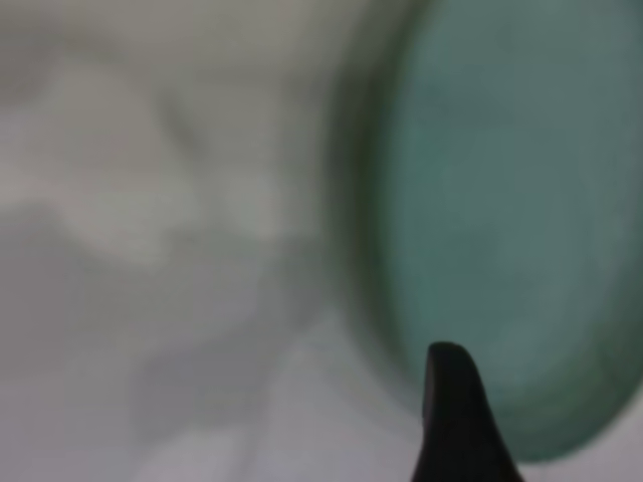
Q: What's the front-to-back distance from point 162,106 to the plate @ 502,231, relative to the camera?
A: roughly 0.081 m
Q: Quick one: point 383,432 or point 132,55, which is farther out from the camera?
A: point 383,432
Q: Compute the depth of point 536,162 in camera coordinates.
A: roughly 0.244 m
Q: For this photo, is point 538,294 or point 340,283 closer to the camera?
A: point 340,283
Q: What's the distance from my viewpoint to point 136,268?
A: roughly 0.159 m
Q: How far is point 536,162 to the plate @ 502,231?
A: roughly 0.031 m
